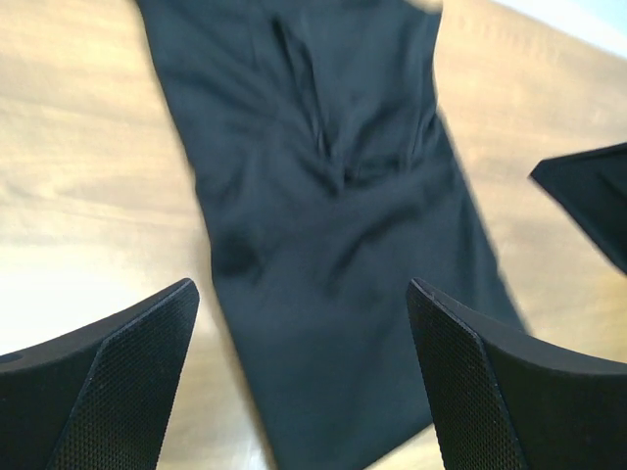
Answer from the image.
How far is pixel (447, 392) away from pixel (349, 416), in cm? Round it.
17 centimeters.
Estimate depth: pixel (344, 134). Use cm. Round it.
31 centimeters.
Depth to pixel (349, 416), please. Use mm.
256 millimeters.
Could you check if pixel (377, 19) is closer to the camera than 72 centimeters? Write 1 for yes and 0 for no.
1
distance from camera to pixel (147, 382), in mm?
106 millimeters.
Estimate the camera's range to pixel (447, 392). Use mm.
106 millimeters.
